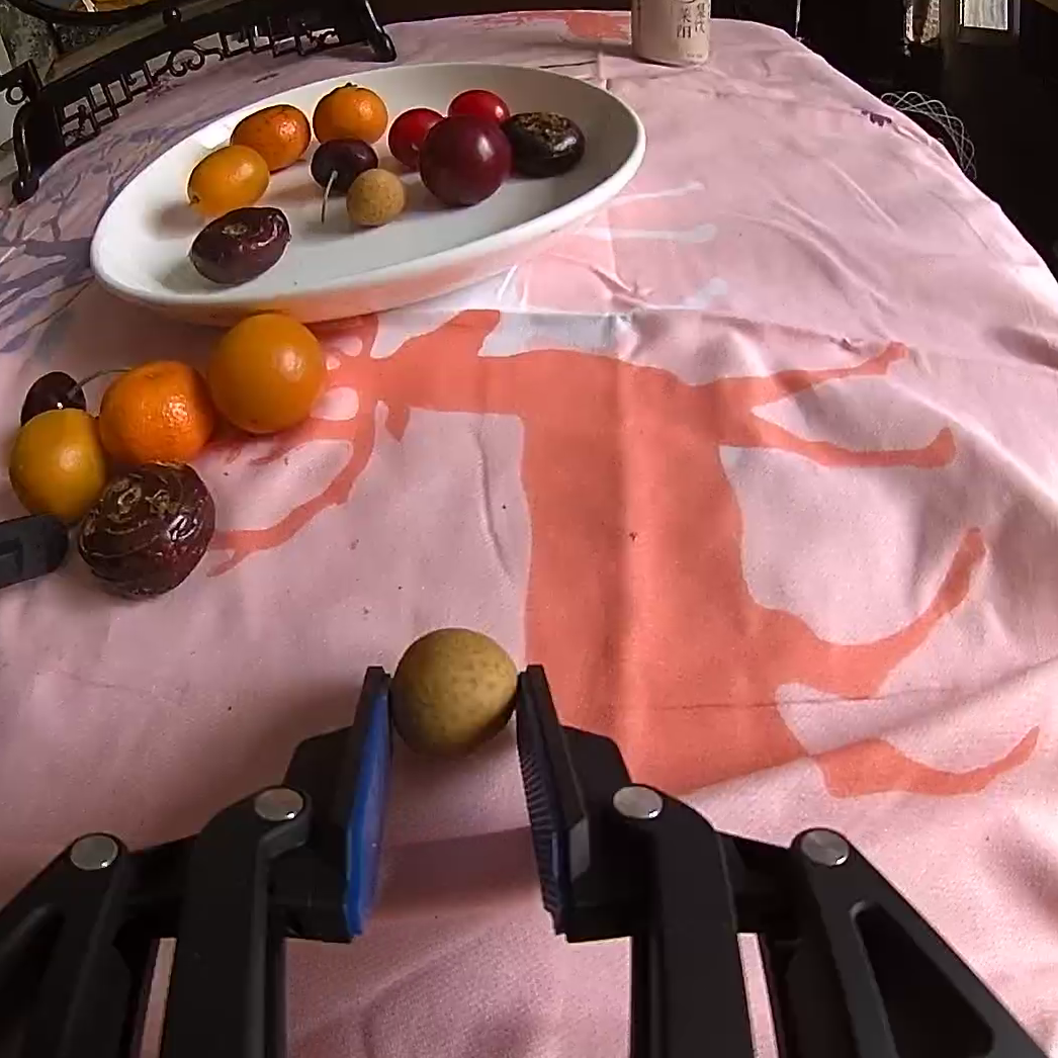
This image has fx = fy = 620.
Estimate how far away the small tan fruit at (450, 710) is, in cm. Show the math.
True size: about 2.4 cm
Edges: (445, 756), (461, 629)
Size in pixels = sqrt((461 - 445)^2 + (756 - 629)^2) = 128 px
Depth = focal length * true size / size in pixels = 620 * 2.4 / 128 = 11.6 cm
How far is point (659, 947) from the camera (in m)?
0.05
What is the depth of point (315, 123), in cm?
27.9
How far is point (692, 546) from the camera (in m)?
0.15
